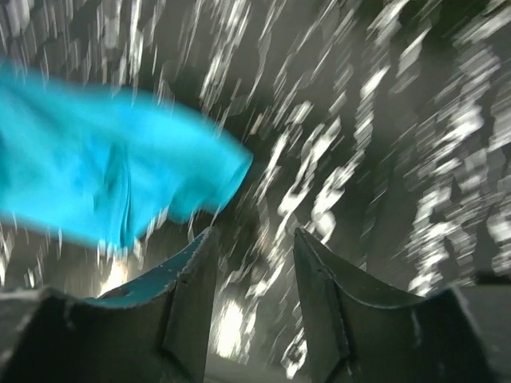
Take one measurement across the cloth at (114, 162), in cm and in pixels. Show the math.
Real size ~ 17.6 cm
Edges: (96, 245), (130, 91)
Apparent size = sqrt((130 - 96)**2 + (245 - 91)**2) = 158 px
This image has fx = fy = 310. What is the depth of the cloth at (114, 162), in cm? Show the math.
Distance = focal length * real size / apparent size = 310 * 17.6 / 158 = 34.5 cm
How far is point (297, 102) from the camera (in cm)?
36.8
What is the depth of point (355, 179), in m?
0.364
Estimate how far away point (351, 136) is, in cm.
36.8
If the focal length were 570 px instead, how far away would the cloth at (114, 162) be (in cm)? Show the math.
Distance = focal length * real size / apparent size = 570 * 17.6 / 158 = 63.5 cm
